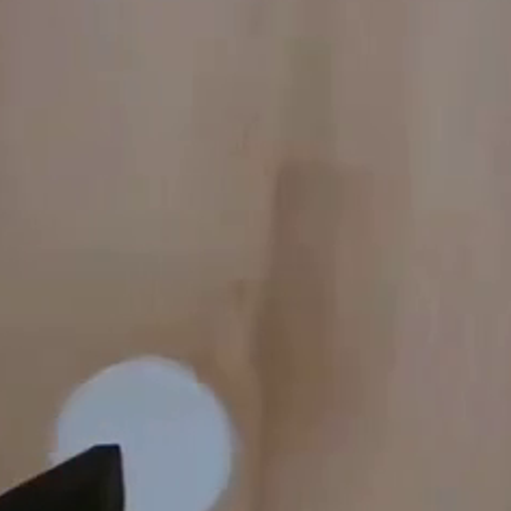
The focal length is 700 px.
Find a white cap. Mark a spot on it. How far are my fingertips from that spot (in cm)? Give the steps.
Where the fingertips would meet: pixel (353, 486), depth ≈ 11.0 cm
White cap: pixel (146, 444), depth ≈ 17.2 cm
Forward = object depth − fingertip depth = 17.2 − 11.0 = 6.2 cm
Right of the fingertips ≈ -4.5 cm
Down from the fingertips ≈ 0.1 cm
Distance = √(forward² + right² + down²) = √(6.2² + (-4.5)² + 0.1²) = 7.7 cm
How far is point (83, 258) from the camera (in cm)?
23.6
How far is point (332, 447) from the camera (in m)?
0.249
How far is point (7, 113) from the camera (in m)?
0.231
